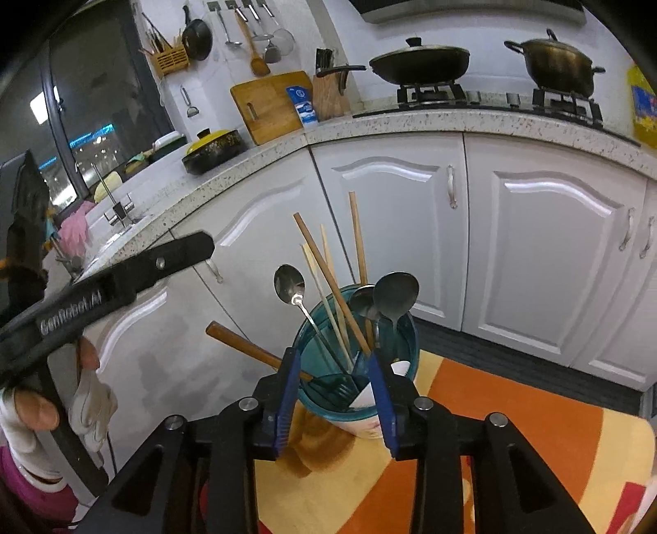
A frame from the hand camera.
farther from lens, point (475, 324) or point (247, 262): point (475, 324)
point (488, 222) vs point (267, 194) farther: point (267, 194)
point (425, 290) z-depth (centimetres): 80.0
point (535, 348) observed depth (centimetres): 59.8
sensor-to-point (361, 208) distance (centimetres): 73.1
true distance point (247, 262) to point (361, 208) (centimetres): 37.0
